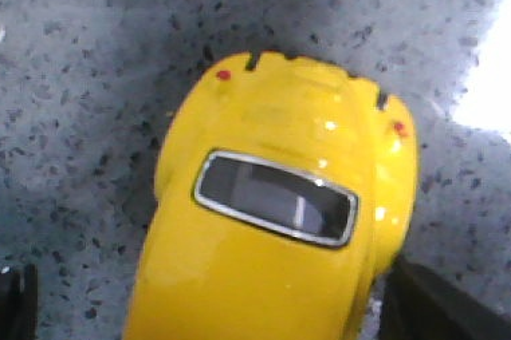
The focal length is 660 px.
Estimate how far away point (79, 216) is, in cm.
14.8
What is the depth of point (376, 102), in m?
0.119
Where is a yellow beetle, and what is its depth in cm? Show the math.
Position in the image: (258, 297)
Endpoints: (139, 263), (360, 323)
Size in the image = sqrt((360 - 139)^2 + (323 - 263)^2) = 229 px
Physical size ≈ 3.8 cm
Distance from the camera = focal length * physical size / size in the image = 660 * 3.8 / 229 = 11.0 cm
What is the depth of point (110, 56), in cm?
13.9
